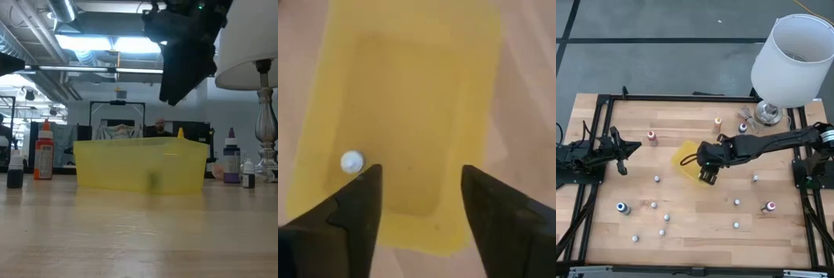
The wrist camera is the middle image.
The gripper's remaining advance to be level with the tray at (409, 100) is 139 millimetres.
